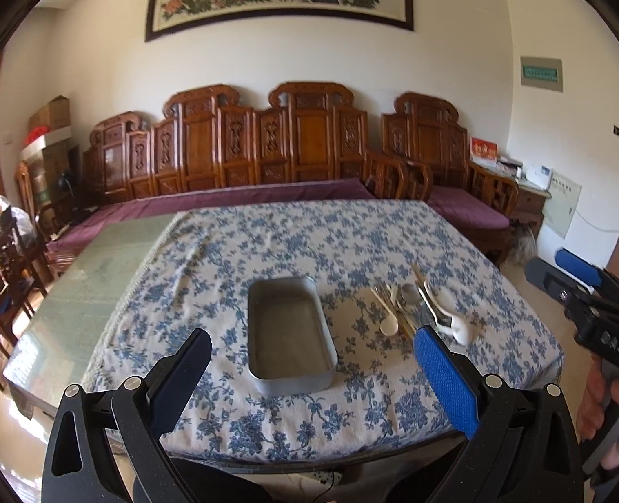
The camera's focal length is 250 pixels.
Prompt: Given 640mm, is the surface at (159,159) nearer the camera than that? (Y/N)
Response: N.

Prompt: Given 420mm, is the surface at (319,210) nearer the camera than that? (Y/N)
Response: N.

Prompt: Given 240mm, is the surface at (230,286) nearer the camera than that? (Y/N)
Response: N.

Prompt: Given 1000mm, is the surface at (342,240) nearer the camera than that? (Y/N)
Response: Y.

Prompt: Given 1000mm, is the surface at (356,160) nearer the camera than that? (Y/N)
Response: N.

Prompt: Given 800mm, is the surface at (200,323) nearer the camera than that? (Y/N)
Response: Y.

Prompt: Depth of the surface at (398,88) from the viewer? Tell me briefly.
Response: Around 1354mm.

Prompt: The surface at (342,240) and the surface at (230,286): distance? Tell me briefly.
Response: Best guess: 327mm.

